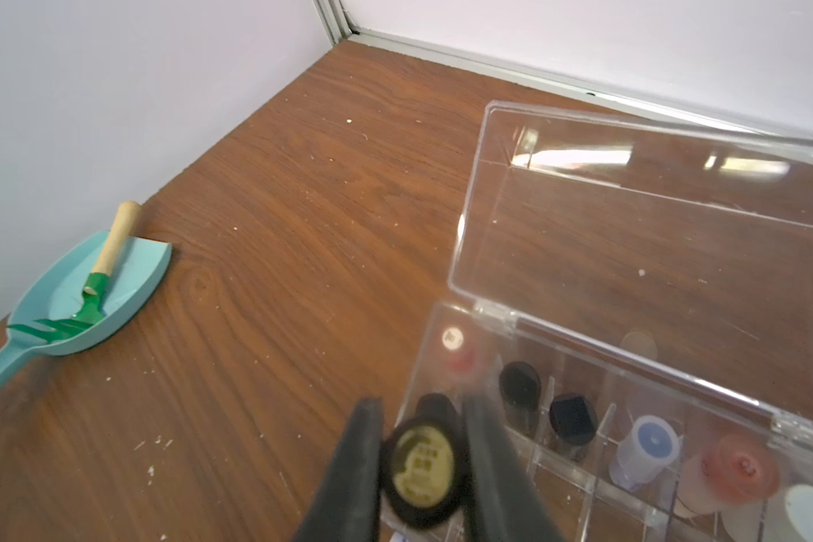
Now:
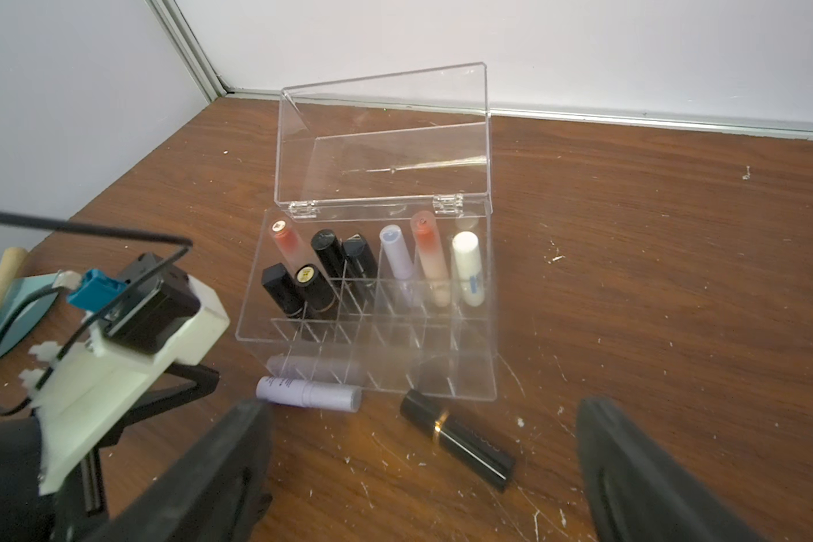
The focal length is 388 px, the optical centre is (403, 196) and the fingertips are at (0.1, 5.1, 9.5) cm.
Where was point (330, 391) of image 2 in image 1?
out of view
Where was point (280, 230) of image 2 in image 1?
[455, 349]
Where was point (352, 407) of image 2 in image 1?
out of view
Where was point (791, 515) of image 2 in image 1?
out of view
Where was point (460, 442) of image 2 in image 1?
out of view
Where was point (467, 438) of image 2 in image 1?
out of view
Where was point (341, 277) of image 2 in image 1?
[532, 440]
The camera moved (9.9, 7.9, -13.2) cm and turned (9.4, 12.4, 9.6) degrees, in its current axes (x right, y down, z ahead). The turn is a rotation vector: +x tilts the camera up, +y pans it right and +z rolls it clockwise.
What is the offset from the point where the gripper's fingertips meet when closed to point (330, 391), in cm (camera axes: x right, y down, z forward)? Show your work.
Match in image 1: out of view, so can't triangulate
Depth by eye ≈ 29.5 cm
Right of the camera ≈ -5.6 cm
Down from the camera ≈ 13.9 cm
Offset = (right, down, depth) − fingertips = (-5.6, 13.9, 29.5) − (0.1, 5.1, 9.5) = (-5.7, 8.8, 20.0) cm
Is that point where the fingertips would close? no
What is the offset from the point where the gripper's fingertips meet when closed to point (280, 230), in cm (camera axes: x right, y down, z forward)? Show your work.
Match in image 1: (455, 349)
Lens distortion: small
Corrected for the turn = (455, 349) rotated by (-9.4, -12.4, -9.6) degrees = (404, 421)
Shift in y = 421 − 230 = 191 px
Pixels from centre = 421 − 196 = 225 px
Depth = (focal length × move down − pixels from centre × move ahead) ÷ shift = (388 × 7.9 − 225 × (-13.2)) ÷ 191 = (3065.2 − (-2970)) ÷ 191 = 6035.2 ÷ 191 = 31.6 cm
Right of the camera = (x − centre x) × depth ÷ focal length = (280 − 403) × 31.6 ÷ 388 = -10.0 cm
Down from the camera = (y − centre y) × depth ÷ focal length = (230 − 196) × 31.6 ÷ 388 = 2.8 cm
Offset = (right, down, depth) − fingertips = (-10.0, 2.8, 31.6) − (0.1, 5.1, 9.5) = (-10.1, -2.3, 22.1) cm
Is that point where the fingertips would close? no
